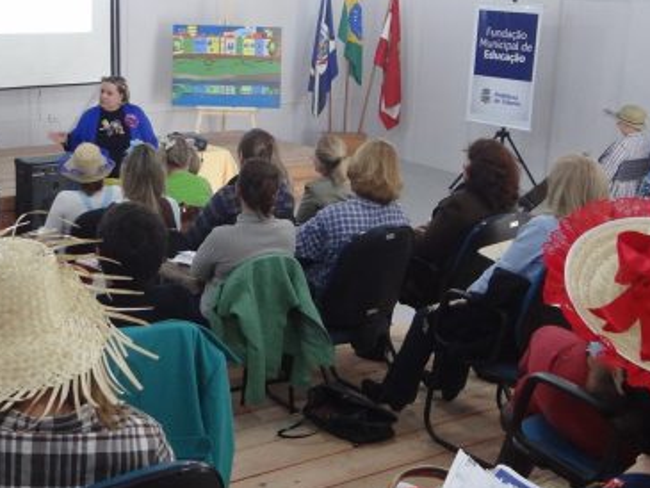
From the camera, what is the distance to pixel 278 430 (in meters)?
3.95

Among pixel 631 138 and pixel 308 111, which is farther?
pixel 308 111

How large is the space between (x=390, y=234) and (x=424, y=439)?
79 cm

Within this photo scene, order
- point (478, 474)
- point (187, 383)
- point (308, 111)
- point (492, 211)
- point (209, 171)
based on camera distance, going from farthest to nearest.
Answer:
point (308, 111), point (209, 171), point (492, 211), point (187, 383), point (478, 474)

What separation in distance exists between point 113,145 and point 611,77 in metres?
4.32

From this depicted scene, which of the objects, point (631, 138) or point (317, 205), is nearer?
point (317, 205)

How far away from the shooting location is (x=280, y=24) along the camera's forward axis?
34.9 ft

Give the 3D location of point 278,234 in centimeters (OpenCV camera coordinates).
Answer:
(-18, -4, 392)

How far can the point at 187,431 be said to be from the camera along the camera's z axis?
2.68 metres

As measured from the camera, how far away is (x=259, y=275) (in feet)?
12.0

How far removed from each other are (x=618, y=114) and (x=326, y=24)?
3.61 m

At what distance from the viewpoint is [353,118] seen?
11.3m

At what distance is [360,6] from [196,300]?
7.31m

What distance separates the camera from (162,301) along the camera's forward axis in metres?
3.30

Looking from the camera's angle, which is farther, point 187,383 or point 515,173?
point 515,173

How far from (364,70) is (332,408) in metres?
7.55

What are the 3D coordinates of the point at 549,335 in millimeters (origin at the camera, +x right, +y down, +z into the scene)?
(641, 264, 3052)

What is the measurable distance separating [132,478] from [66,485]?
183 millimetres

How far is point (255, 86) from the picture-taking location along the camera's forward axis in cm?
1011

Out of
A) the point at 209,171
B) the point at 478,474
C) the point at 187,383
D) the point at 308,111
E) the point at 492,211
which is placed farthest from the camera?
the point at 308,111

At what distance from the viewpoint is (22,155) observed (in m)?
8.70

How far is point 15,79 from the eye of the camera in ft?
28.9

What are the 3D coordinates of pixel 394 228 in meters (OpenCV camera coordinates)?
(0.26, -0.06, 3.95)
